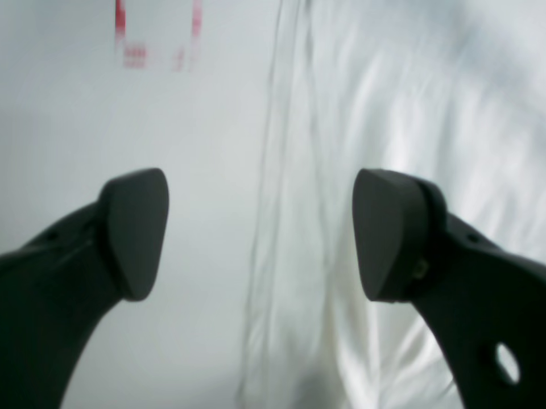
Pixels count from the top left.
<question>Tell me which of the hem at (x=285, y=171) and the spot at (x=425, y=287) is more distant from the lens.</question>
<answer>Of the hem at (x=285, y=171) and the spot at (x=425, y=287), the camera is farther from the hem at (x=285, y=171).</answer>
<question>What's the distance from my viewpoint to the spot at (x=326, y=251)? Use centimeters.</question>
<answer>From where the picture was taken, the spot at (x=326, y=251) is about 29 cm away.</answer>
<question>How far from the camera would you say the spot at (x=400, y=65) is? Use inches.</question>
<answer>The distance between the lens and the spot at (x=400, y=65) is 13 in.</answer>
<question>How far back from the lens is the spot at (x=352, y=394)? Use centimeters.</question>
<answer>The spot at (x=352, y=394) lies at roughly 27 cm from the camera.</answer>
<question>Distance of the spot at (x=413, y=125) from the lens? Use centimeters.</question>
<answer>The camera sees the spot at (x=413, y=125) at a depth of 31 cm.</answer>
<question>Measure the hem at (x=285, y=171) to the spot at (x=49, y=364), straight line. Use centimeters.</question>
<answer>Going straight from the hem at (x=285, y=171) to the spot at (x=49, y=364) covers 25 cm.</answer>
